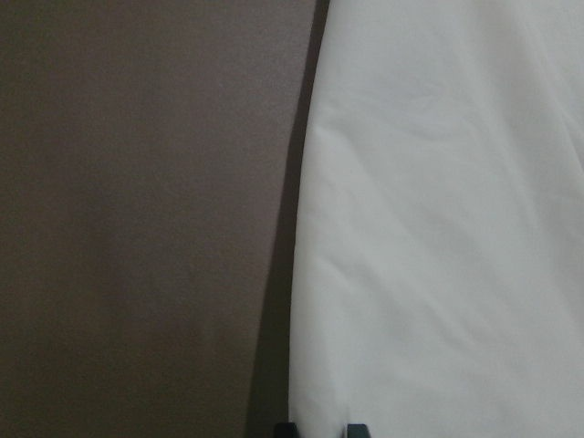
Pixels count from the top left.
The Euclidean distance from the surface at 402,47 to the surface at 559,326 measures 7 inches.
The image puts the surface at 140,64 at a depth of 6 inches.
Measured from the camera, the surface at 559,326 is 9 inches away.
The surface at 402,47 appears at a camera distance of 8 inches.
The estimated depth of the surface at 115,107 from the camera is 6 inches.
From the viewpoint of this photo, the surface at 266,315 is 6 inches away.
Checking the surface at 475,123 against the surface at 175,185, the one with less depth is the surface at 175,185.
